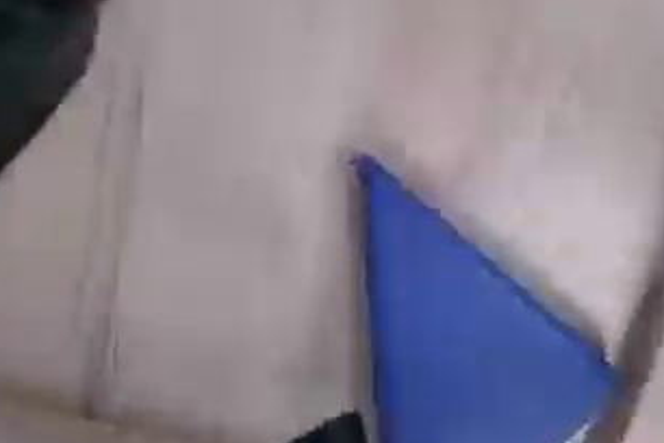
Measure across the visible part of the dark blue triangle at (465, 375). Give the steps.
Actual size ~ 3.4 cm
Endpoints: (374, 381), (610, 368)
Apparent size = sqrt((610 - 374)**2 + (381 - 368)**2) = 236 px
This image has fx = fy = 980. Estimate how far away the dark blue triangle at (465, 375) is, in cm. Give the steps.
Depth = focal length * actual size / apparent size = 980 * 3.4 / 236 = 14.1 cm
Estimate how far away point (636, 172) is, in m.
0.133
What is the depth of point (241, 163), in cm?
13.3
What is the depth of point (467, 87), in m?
0.128
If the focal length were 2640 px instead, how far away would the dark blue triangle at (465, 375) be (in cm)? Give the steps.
Depth = focal length * actual size / apparent size = 2640 * 3.4 / 236 = 38.0 cm
